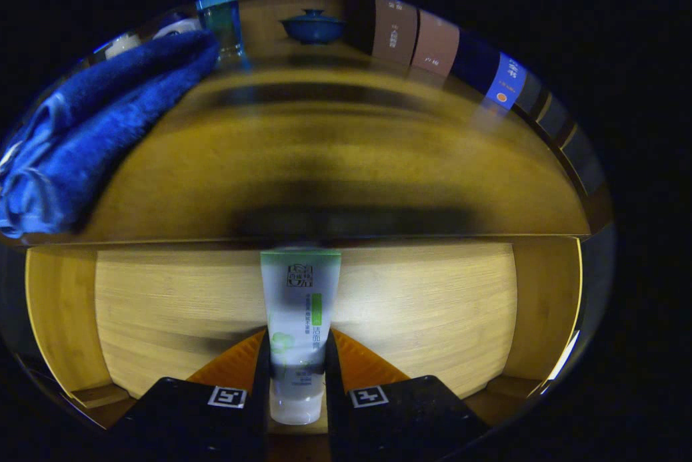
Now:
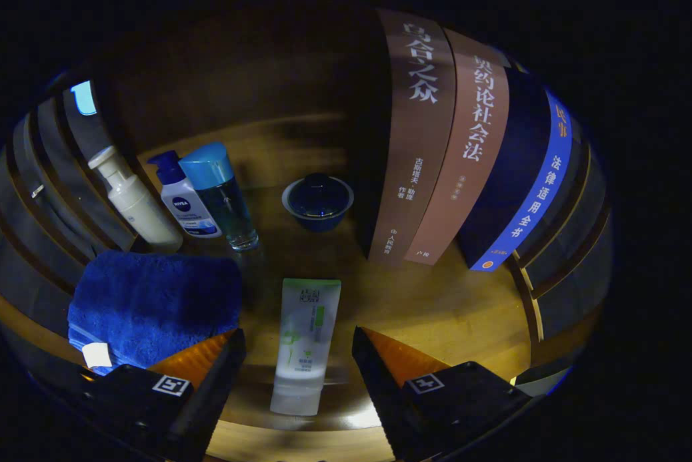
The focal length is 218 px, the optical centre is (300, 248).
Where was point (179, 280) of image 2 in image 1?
moved
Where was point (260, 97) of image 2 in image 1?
out of view
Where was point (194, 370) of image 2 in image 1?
on the gripper
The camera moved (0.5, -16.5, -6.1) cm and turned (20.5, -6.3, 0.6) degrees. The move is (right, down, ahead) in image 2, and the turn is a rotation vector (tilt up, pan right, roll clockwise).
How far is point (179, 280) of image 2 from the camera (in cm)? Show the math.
In image 1: it moved, so can't triangulate
Estimated depth ≈ 15.7 cm
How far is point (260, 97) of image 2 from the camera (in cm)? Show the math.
In image 1: out of view, so can't triangulate
Estimated depth ≈ 19.4 cm
